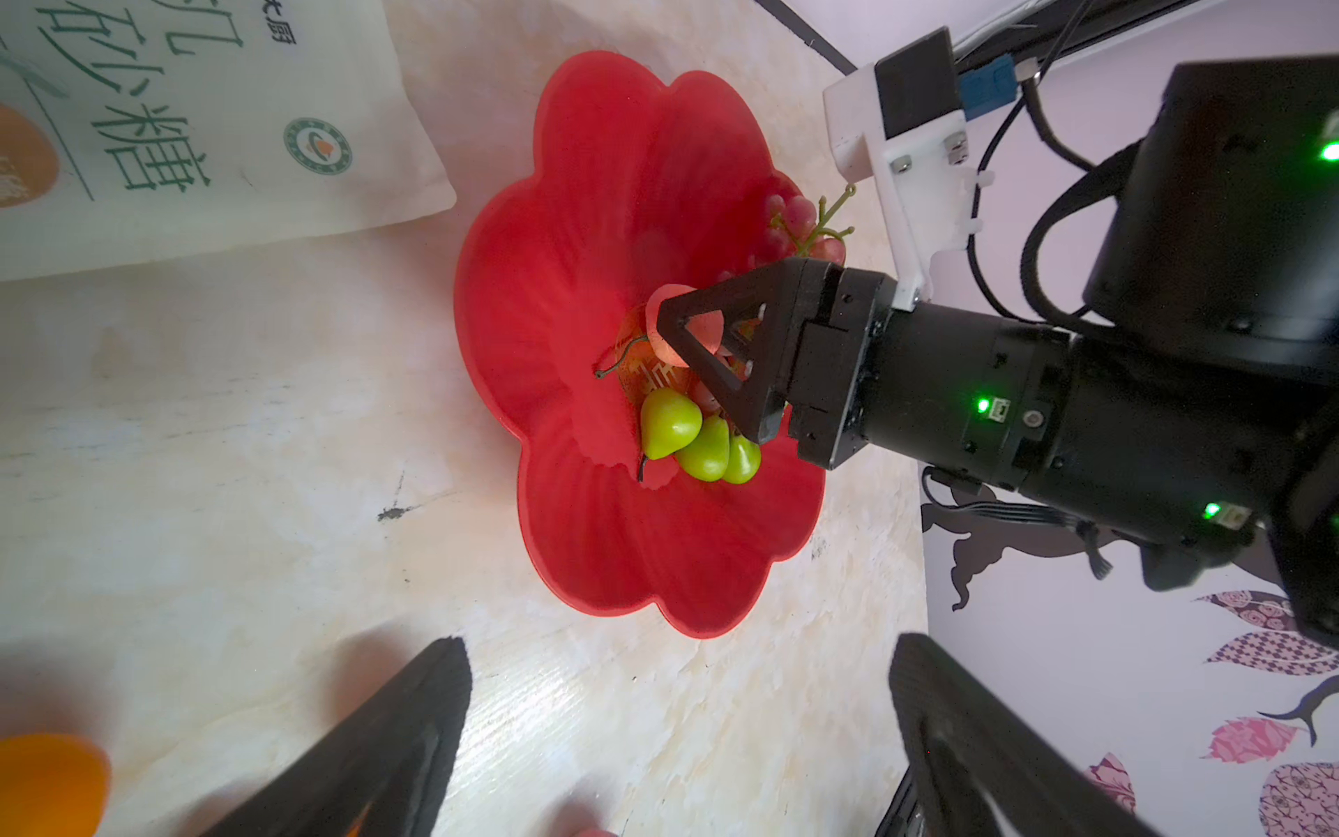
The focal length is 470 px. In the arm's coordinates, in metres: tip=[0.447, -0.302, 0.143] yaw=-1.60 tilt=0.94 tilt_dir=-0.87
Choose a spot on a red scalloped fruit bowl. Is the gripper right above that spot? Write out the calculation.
Red scalloped fruit bowl: at (616, 182)
Where the gripper would land: (439, 562)
Error right in the picture ≈ 0.063 m
Error up in the picture ≈ 0.160 m
Picture right, in the arm's axes = (cos(yaw), sin(yaw)) = (cos(-1.60), sin(-1.60)) = (-0.029, -1.000)
Picture up, in the arm's axes = (-sin(yaw), cos(yaw)) = (1.000, -0.029)
Move = error right × picture right + error up × picture up = 0.063 × (-0.029, -1.000) + 0.160 × (1.000, -0.029) = (0.158, -0.068) m
Goal = tip + move = (0.447, -0.302) + (0.158, -0.068) = (0.605, -0.370) m
Distance to move = √(0.158² + (-0.068)²) = 0.172 m
Lined up (within 0.02 m)? 0.172 ≥ 0.02, so no
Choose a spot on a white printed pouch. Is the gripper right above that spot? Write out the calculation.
White printed pouch: at (182, 123)
Where the gripper would land: (439, 562)
Error right in the picture ≈ -0.079 m
Error up in the picture ≈ 0.125 m
Picture right, in the arm's axes = (cos(yaw), sin(yaw)) = (cos(-1.60), sin(-1.60)) = (-0.029, -1.000)
Picture up, in the arm's axes = (-sin(yaw), cos(yaw)) = (1.000, -0.029)
Move = error right × picture right + error up × picture up = -0.079 × (-0.029, -1.000) + 0.125 × (1.000, -0.029) = (0.127, 0.075) m
Goal = tip + move = (0.447, -0.302) + (0.127, 0.075) = (0.574, -0.227) m
Distance to move = √(0.127² + 0.075²) = 0.147 m
Lined up (within 0.02 m)? 0.147 ≥ 0.02, so no
